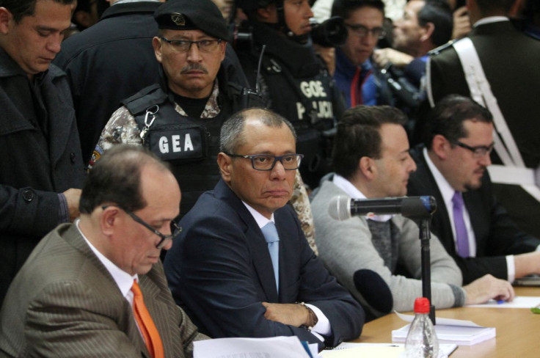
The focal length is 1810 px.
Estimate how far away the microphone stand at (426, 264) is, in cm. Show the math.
Edge pixels: (426, 217), (433, 324)
Actual span parallel to the image plane ~ 33.8 cm
Span in pixels = sqrt((433 - 426)**2 + (324 - 217)**2) = 107 px
Distance from the camera = focal length * actual span / span in pixels = 1810 * 33.8 / 107 = 571.8 cm
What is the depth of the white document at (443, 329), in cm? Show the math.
Edge pixels: (396, 329), (491, 339)
Actual span parallel to the image plane ~ 35.0 cm
Span in pixels = sqrt((491 - 396)**2 + (339 - 329)**2) = 96 px
Distance from the camera = focal length * actual span / span in pixels = 1810 * 35.0 / 96 = 659.9 cm
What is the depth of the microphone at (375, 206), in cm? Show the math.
Edge pixels: (328, 208), (436, 208)
Actual span parallel to the image plane ~ 33.8 cm
Span in pixels = 436 - 328 = 108 px
Distance from the camera = focal length * actual span / span in pixels = 1810 * 33.8 / 108 = 566.5 cm
